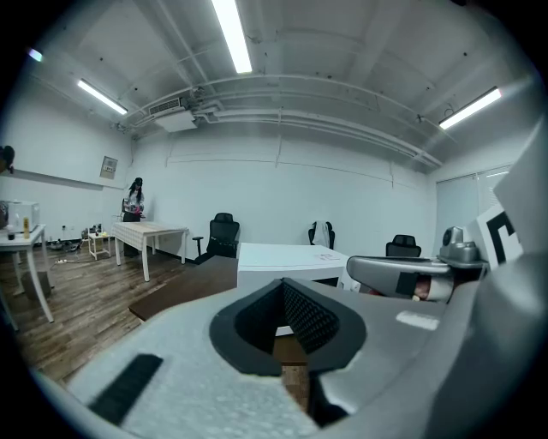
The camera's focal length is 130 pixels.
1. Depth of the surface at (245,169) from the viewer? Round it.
90 in
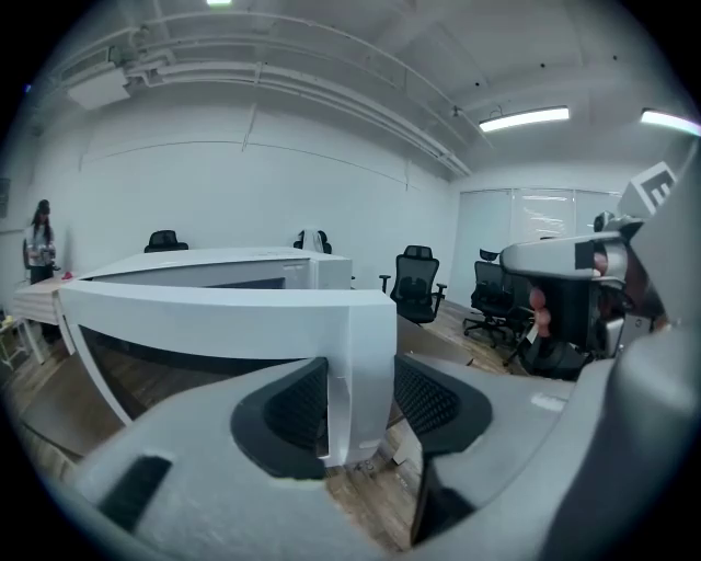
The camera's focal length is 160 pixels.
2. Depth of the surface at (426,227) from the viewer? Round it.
117 in
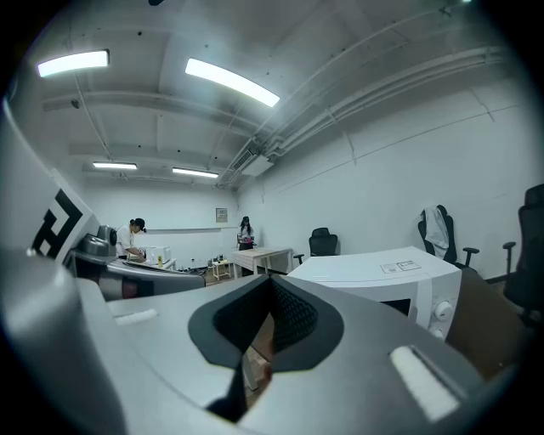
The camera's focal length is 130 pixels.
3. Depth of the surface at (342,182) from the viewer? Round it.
79 in
